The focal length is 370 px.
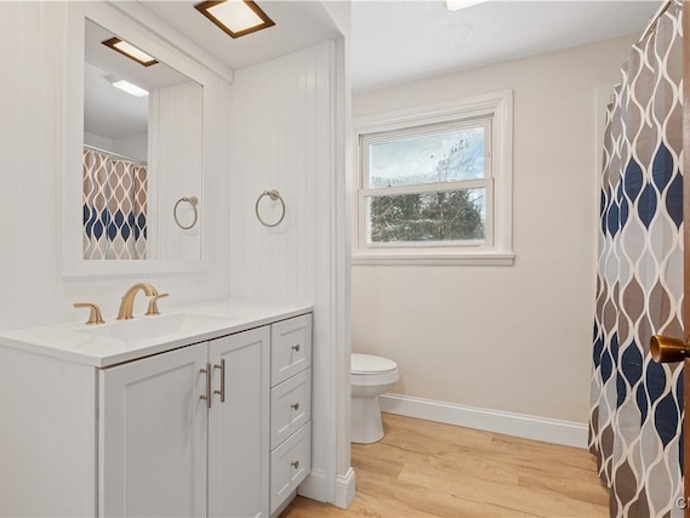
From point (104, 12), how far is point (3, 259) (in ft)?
3.12

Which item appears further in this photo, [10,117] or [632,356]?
[632,356]

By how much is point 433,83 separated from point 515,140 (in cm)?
69

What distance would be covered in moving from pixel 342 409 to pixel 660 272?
1.35 metres

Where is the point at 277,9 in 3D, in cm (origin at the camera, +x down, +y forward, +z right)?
(-100, 149, -27)

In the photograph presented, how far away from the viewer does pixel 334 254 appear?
1.71 m

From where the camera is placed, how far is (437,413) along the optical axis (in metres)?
2.54

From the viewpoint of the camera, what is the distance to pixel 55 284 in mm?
1207

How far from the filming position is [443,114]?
2.55m

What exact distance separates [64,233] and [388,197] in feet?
6.71

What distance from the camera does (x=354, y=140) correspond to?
2850mm

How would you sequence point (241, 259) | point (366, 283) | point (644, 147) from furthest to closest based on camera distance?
point (366, 283) > point (241, 259) > point (644, 147)

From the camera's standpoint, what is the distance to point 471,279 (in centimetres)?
246

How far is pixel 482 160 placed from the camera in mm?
2531

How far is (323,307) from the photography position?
172 centimetres

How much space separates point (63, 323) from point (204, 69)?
50.8 inches

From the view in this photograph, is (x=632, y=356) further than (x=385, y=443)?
No

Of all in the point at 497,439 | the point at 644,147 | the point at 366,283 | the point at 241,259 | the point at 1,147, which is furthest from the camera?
the point at 366,283

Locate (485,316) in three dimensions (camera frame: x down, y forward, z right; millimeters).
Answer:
(369, 2429, 907)

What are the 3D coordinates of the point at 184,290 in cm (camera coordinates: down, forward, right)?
(15, 173, -75)

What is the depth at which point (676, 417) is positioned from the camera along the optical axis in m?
1.26

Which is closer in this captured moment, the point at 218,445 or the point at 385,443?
the point at 218,445

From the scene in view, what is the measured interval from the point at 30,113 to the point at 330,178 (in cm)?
108
